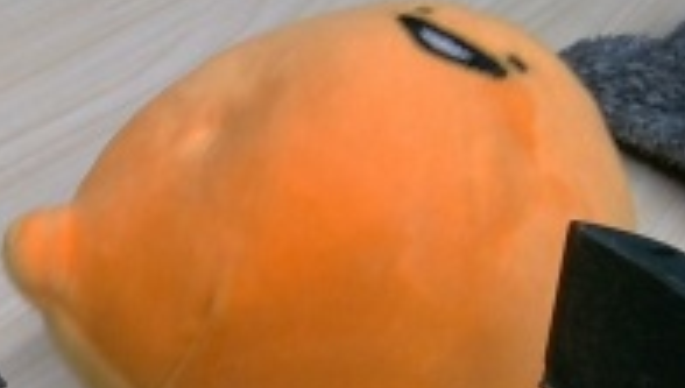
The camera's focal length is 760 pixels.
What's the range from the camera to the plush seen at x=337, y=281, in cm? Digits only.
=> 13.4
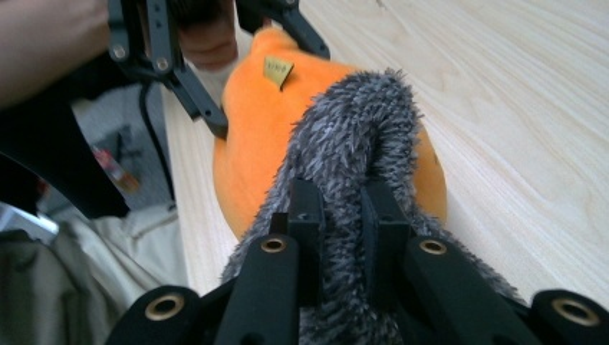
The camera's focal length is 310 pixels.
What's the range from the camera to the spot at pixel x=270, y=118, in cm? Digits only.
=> 11.8
